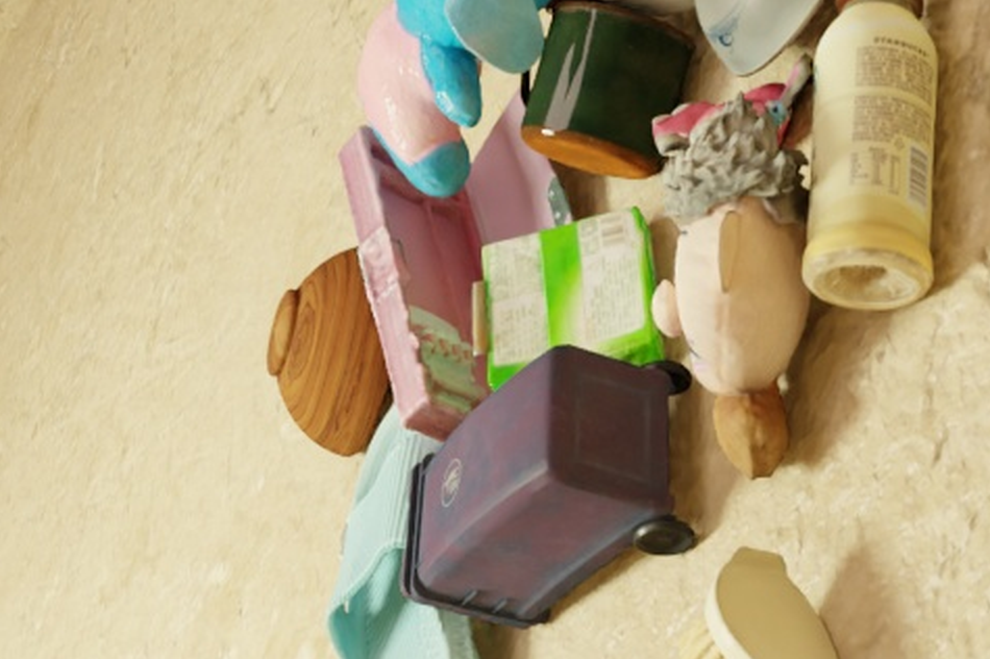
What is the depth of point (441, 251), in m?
1.076
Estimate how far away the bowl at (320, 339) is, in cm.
130.2
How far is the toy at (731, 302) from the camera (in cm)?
88.4
